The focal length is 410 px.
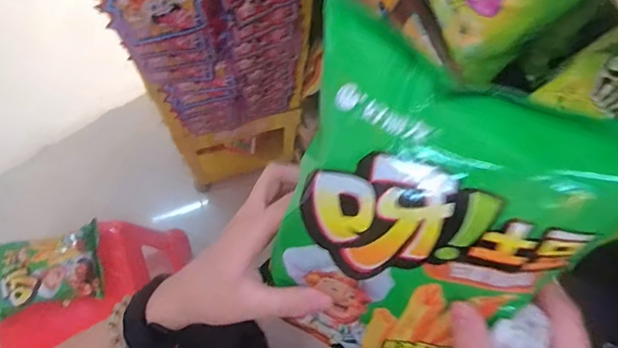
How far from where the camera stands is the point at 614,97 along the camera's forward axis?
34.2 cm

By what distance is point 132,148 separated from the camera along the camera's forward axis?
4.729ft

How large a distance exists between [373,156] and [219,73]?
63.1 centimetres

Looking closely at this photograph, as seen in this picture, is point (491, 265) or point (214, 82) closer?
point (491, 265)

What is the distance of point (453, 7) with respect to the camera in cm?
45.6

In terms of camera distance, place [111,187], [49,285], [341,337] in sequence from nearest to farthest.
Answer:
[341,337]
[49,285]
[111,187]

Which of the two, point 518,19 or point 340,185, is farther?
point 518,19

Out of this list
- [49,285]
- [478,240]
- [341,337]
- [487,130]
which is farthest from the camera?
[49,285]

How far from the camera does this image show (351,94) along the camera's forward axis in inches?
7.16

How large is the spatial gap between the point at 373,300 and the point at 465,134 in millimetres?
109

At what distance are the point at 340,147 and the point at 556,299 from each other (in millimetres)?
142

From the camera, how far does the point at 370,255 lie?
214mm

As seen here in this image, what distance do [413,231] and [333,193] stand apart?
0.042m

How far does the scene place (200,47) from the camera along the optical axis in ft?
2.206

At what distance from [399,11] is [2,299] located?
832 mm

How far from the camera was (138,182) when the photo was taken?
4.927 feet

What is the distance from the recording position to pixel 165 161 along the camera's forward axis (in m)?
1.525

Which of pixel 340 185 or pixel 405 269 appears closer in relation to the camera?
pixel 340 185

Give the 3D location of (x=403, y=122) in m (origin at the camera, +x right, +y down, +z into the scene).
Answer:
(0.040, -0.022, 0.177)

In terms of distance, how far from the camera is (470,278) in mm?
215

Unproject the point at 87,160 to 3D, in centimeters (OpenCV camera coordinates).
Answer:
(-77.3, -4.9, 139.8)

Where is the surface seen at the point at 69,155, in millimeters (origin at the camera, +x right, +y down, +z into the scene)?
(-817, -62, 1364)

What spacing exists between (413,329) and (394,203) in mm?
95
